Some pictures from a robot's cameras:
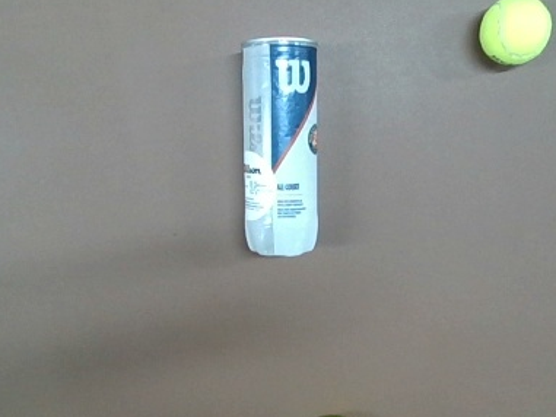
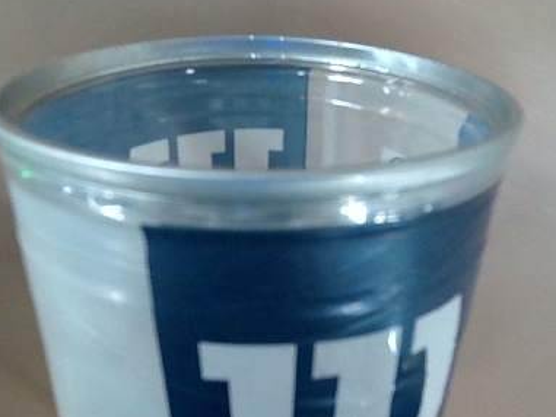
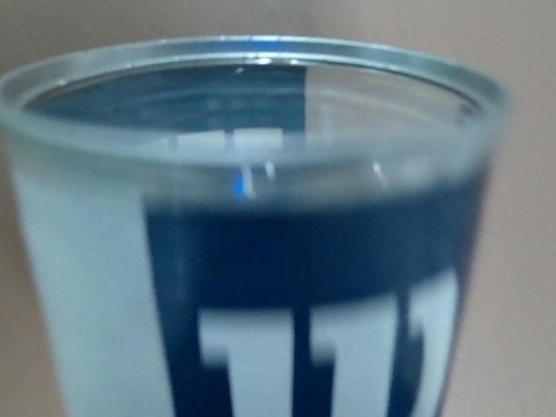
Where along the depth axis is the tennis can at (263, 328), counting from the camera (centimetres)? About 8 centimetres.
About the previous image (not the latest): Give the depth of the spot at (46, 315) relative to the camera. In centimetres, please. 10 centimetres or so.
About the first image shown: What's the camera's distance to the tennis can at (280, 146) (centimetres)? That's 55 centimetres.
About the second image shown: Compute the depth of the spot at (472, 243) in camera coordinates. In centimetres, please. 18 centimetres.
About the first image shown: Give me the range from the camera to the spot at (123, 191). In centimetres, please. 63 centimetres or so.
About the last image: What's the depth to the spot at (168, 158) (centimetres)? Looks like 14 centimetres.
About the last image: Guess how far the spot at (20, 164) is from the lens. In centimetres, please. Roughly 15 centimetres from the viewpoint.
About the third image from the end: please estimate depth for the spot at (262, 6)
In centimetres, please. That's 60 centimetres.
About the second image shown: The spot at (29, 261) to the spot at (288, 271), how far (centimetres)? Roughly 5 centimetres in a straight line.
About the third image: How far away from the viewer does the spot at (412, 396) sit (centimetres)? 16 centimetres, roughly.
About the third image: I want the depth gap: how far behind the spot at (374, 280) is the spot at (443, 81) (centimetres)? Depth difference is 4 centimetres.
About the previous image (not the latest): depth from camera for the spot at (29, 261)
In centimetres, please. It's about 11 centimetres away.
